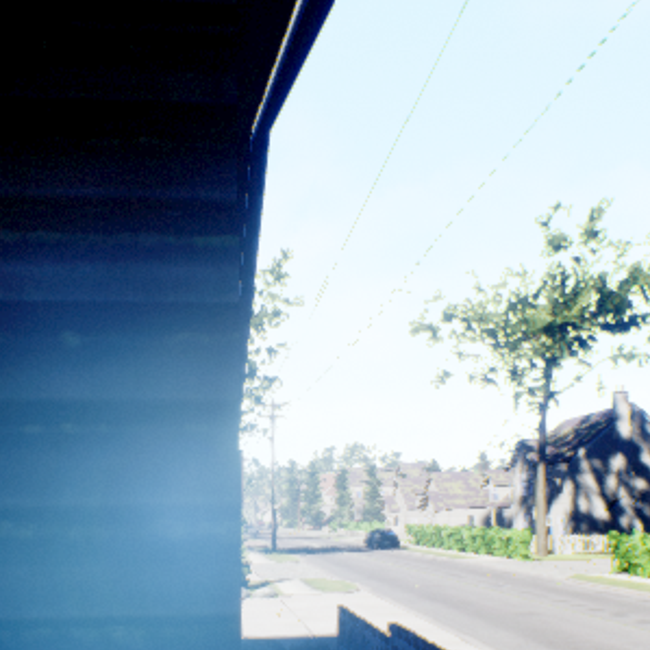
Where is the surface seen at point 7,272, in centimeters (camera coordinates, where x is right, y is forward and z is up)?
(-72, 156, 12)

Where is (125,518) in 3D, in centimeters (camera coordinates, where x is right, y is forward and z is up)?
(-44, 146, -42)

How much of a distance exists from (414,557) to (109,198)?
45574 millimetres

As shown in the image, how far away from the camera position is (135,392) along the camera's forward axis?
1.54 meters

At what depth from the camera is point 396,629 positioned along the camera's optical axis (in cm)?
949

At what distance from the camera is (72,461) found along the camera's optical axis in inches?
58.1

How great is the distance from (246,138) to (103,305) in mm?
6159

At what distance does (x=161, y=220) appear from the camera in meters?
1.66

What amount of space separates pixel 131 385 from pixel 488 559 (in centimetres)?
4254

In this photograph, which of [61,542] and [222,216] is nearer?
[61,542]

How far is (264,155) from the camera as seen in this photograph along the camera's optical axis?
7.67 meters

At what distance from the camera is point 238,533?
1495mm

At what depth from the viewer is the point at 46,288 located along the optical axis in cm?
157

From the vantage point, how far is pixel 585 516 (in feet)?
179

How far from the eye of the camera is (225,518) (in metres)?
1.50

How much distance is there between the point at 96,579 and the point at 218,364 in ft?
1.83

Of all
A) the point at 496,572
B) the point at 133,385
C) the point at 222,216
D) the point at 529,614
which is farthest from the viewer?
the point at 496,572

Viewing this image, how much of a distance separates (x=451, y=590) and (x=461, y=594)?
54.9 inches

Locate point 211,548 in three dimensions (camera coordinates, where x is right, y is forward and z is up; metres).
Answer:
(-0.25, 1.48, -0.50)

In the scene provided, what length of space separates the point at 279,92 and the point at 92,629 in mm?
4506

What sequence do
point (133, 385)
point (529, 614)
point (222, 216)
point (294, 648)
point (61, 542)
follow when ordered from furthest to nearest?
point (529, 614) → point (294, 648) → point (222, 216) → point (133, 385) → point (61, 542)

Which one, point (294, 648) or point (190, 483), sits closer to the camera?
point (190, 483)

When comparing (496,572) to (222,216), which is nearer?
(222,216)
